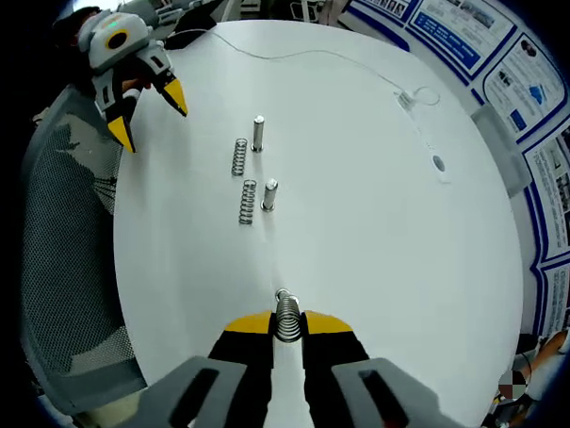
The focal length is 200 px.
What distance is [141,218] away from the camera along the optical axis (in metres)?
0.210

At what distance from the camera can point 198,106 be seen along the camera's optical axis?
0.277 metres

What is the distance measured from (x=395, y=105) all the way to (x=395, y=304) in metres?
0.422

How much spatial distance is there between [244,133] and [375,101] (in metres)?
0.297

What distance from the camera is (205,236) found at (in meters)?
0.217

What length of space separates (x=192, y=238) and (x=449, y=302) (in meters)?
0.420

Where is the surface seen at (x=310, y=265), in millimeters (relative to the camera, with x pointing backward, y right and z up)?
(-225, 29, -60)

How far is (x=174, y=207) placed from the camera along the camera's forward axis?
221 millimetres

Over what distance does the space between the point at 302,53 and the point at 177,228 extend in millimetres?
485

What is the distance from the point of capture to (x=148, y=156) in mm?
236

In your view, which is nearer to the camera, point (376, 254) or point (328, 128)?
point (376, 254)

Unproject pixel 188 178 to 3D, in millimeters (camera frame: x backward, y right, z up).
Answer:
(-235, -125, 46)

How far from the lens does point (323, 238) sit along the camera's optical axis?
9.33 inches

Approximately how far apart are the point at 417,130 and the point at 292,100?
11.47 inches

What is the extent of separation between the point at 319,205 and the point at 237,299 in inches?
5.90

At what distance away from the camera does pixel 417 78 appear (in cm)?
48.0

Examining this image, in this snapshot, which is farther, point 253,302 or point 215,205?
point 215,205

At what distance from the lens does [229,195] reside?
0.236 meters

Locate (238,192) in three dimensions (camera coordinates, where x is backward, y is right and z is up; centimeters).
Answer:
(-23.9, -5.7, 2.6)

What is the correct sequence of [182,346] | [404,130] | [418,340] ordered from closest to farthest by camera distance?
[182,346] < [418,340] < [404,130]

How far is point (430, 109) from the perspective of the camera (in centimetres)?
40.7

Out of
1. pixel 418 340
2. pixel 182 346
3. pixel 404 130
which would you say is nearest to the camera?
pixel 182 346

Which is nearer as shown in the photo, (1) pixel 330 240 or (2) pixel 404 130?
(1) pixel 330 240
